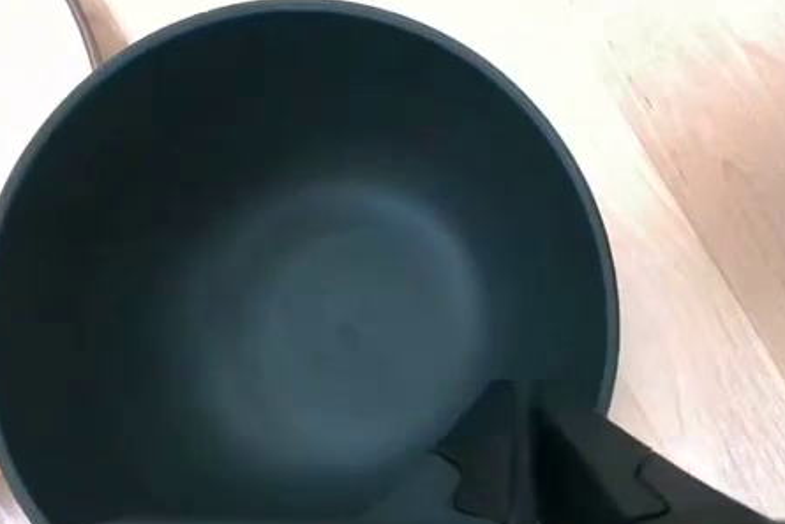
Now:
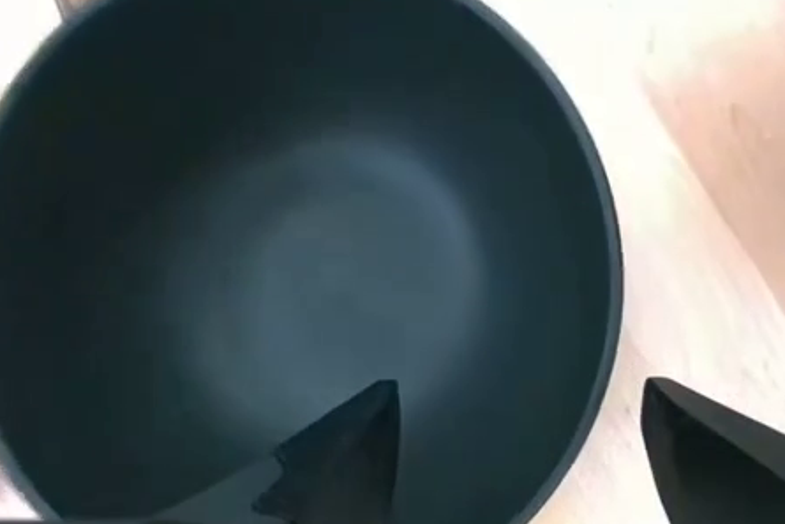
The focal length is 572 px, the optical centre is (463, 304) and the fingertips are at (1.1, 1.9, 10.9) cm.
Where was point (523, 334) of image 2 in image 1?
[522, 372]
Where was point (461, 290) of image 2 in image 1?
[463, 326]
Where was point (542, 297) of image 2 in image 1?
[542, 337]
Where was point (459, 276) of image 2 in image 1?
[461, 312]
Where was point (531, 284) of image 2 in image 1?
[531, 324]
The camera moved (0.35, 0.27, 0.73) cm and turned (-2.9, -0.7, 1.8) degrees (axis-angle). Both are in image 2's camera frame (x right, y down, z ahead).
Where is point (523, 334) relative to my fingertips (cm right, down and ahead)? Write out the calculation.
Same point in image 1: (522, 372)
Lens distortion: small
Corrected for the turn = (522, 372) rotated by (2.9, 0.7, -1.8) degrees = (530, 341)
Disparity in x = 530 - 523 = 7 px, too small to triangulate
Depth by eye ≈ 16.7 cm
Right of the camera = (x - centre x) * depth / focal length = (523 - 463) * 16.7 / 572 = 1.8 cm
Down from the camera = (y - centre y) * depth / focal length = (334 - 304) * 16.7 / 572 = 0.9 cm
From the fingertips = (right, down, depth) - fingertips = (1.8, 0.9, 16.7) - (1.1, 1.9, 10.9) = (0.7, -1.0, 5.8) cm
Would the fingertips close on that exact spot? no
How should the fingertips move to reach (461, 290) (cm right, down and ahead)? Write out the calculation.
Same point in image 1: (463, 326)
Lens distortion: small
Corrected for the turn = (463, 326) rotated by (2.9, 0.7, -1.8) degrees = (470, 297)
Disparity in x = 470 - 461 = 9 px, too small to triangulate
Depth by eye ≈ 18.4 cm
Right of the camera = (x - centre x) * depth / focal length = (461 - 463) * 18.4 / 572 = -0.1 cm
Down from the camera = (y - centre y) * depth / focal length = (290 - 304) * 18.4 / 572 = -0.5 cm
From the fingertips = (right, down, depth) - fingertips = (-0.1, -0.5, 18.4) - (1.1, 1.9, 10.9) = (-1.2, -2.4, 7.5) cm
Would the fingertips close on that exact spot? no
